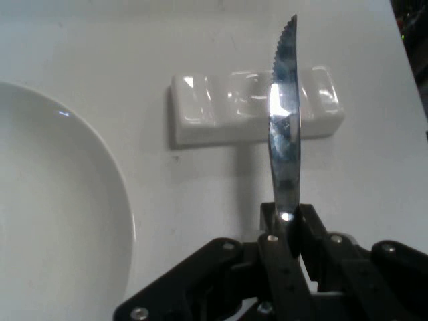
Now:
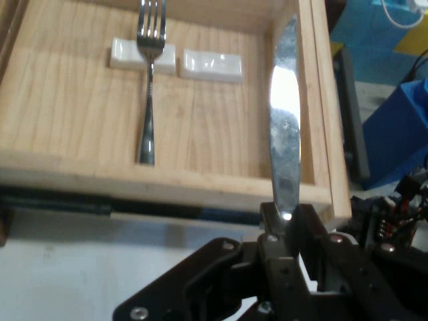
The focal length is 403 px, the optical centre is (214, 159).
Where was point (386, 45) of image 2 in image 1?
out of view
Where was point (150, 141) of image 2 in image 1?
out of view
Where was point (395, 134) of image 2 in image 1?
out of view
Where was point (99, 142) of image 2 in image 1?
out of view
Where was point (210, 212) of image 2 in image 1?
out of view
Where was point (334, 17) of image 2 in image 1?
out of view
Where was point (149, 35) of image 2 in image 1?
out of view
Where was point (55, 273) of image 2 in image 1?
out of view
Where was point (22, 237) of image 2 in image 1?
out of view
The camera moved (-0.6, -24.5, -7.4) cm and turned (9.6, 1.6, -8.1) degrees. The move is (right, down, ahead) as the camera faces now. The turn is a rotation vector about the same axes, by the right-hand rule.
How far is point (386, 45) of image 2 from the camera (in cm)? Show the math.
Match in image 1: out of view, so can't triangulate
Depth ~ 123.2 cm
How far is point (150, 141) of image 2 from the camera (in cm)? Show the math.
Match in image 1: out of view, so can't triangulate
Depth ~ 43.2 cm
